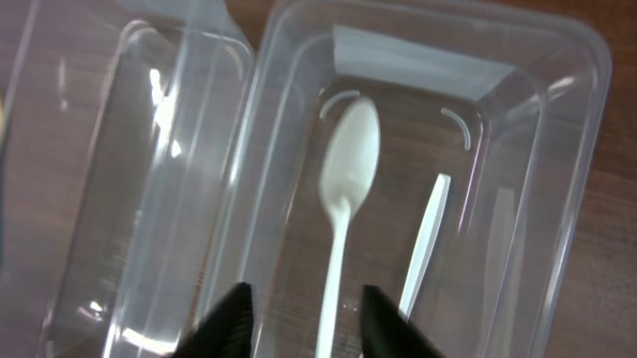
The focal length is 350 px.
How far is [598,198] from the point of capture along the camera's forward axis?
0.221 meters

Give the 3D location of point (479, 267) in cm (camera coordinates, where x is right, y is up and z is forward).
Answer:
(10.4, -5.7, 22.9)

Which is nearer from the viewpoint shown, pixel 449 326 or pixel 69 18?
pixel 449 326

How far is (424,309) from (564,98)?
0.500 feet

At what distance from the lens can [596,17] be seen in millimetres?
221

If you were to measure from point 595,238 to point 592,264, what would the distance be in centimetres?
1.6

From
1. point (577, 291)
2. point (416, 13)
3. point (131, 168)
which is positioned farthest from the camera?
point (131, 168)

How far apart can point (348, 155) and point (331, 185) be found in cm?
2.3

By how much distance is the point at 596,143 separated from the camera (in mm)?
221

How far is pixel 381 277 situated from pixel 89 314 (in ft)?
0.731

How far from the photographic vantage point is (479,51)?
0.152m

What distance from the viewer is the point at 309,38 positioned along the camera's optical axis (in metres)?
0.171

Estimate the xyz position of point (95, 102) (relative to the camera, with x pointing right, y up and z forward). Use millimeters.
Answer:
(-173, 59, 261)

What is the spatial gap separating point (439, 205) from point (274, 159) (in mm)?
115

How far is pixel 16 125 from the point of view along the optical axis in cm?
26.9

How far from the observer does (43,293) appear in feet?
0.868

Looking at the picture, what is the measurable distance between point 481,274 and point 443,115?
0.106 meters

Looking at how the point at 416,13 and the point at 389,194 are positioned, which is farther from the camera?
the point at 389,194

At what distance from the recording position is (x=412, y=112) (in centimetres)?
23.3

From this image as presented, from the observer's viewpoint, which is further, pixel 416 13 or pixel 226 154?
pixel 226 154

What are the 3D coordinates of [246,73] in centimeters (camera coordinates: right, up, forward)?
(-5.2, 7.6, 24.6)

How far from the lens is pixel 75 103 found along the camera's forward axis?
263 mm

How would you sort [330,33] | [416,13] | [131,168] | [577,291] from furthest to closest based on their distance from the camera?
1. [131,168]
2. [577,291]
3. [330,33]
4. [416,13]
